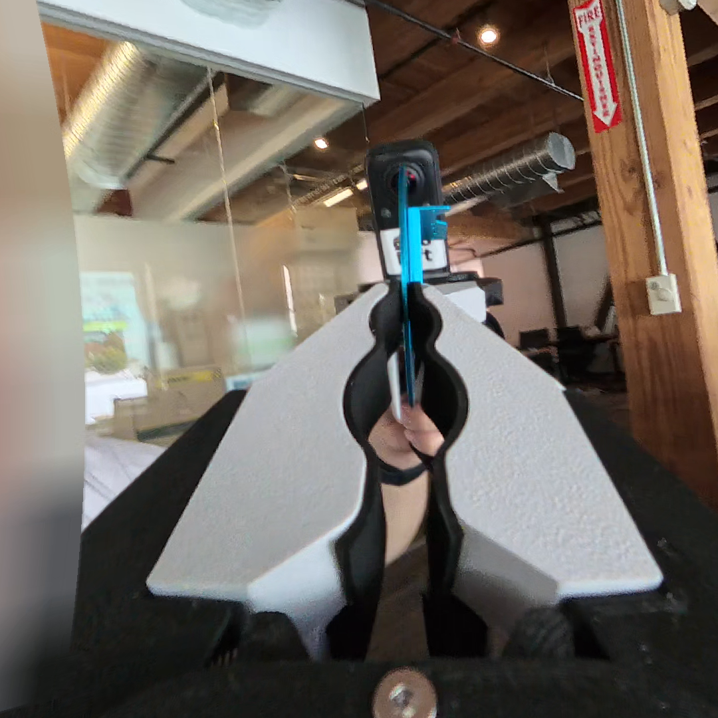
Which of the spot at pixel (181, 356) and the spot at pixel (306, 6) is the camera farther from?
the spot at pixel (306, 6)
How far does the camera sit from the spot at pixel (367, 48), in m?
2.86 m
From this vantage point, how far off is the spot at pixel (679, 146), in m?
1.64 m
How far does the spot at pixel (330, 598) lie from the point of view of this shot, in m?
0.07 m
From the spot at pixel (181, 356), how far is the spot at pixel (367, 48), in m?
1.96 m
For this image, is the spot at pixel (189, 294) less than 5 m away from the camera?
yes
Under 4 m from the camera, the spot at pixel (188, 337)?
yes
